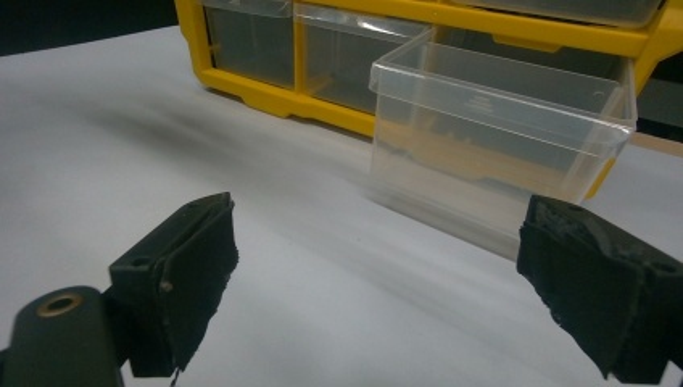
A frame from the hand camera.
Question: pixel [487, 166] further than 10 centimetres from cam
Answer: Yes

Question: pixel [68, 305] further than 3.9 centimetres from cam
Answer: Yes

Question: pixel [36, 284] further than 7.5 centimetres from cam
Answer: Yes

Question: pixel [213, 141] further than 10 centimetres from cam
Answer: Yes

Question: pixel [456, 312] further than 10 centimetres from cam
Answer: Yes

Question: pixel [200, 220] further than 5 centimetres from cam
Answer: Yes

